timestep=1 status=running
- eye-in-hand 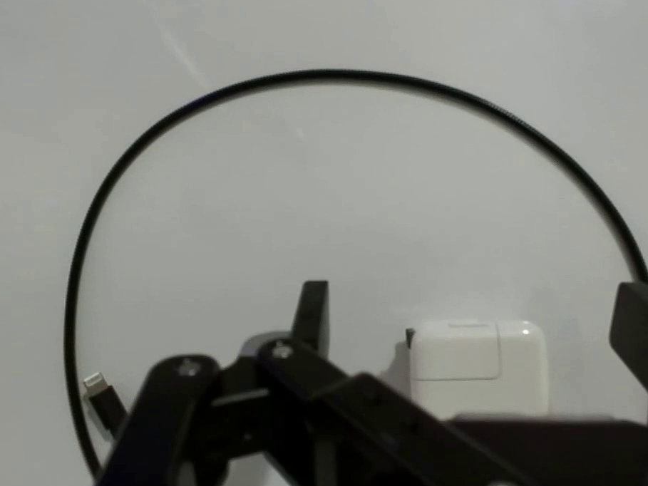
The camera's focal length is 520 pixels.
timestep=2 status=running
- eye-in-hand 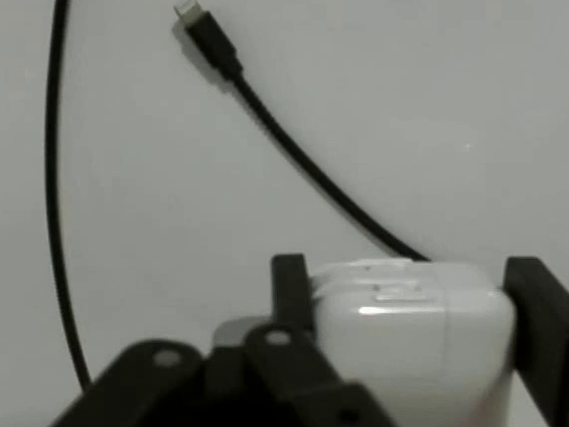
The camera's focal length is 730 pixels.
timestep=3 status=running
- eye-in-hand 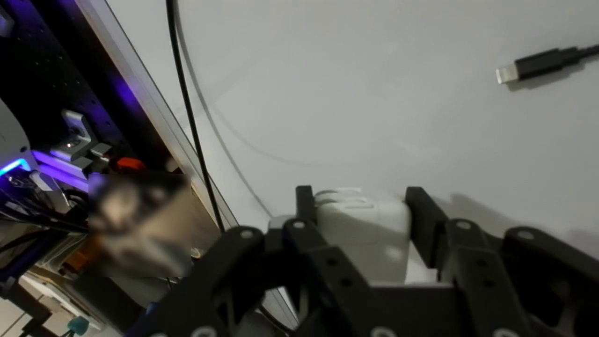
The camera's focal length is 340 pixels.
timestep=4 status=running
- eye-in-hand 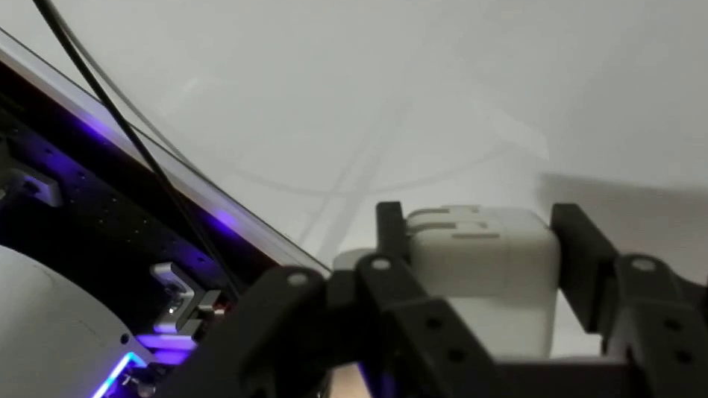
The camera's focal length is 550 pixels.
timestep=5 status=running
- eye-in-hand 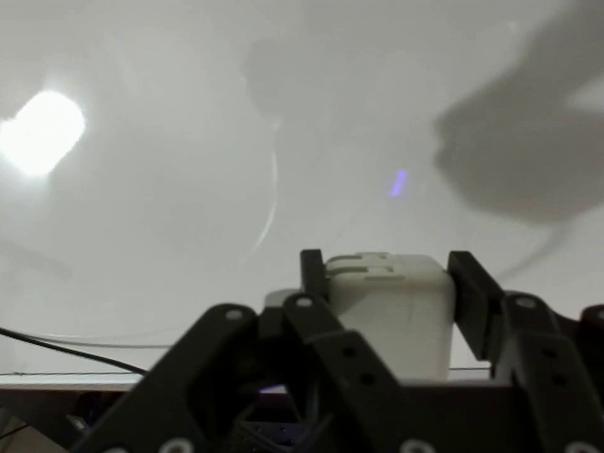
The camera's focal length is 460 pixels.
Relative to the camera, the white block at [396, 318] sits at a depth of 148 millimeters.
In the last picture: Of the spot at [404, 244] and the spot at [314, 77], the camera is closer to the spot at [314, 77].
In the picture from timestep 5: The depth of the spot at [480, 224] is 199 millimeters.
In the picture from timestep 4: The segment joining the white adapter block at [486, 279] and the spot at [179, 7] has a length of 140 millimeters.
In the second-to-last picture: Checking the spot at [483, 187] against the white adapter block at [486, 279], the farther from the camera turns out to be the spot at [483, 187].
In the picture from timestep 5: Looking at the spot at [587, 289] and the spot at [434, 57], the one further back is the spot at [587, 289].
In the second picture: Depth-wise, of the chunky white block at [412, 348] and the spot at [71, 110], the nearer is the chunky white block at [412, 348].
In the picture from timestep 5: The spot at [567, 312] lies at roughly 228 millimeters from the camera.
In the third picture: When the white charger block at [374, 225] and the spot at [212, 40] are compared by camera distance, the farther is the spot at [212, 40].
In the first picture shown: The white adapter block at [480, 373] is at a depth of 159 millimeters.
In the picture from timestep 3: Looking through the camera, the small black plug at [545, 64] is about 135 millimeters away.
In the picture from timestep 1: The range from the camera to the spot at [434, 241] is 198 millimeters.
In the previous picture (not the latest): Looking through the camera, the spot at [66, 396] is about 418 millimeters away.
